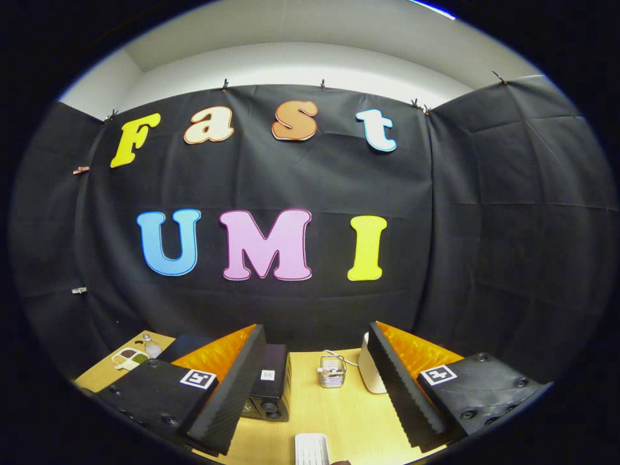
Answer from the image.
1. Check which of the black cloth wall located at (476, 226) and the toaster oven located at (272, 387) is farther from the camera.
black cloth wall
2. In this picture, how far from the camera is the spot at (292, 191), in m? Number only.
0.80
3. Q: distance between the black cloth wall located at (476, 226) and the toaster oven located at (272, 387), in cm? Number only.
94
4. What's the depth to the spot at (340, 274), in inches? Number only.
32
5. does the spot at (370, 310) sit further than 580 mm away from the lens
Yes.
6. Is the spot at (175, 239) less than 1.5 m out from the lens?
Yes.
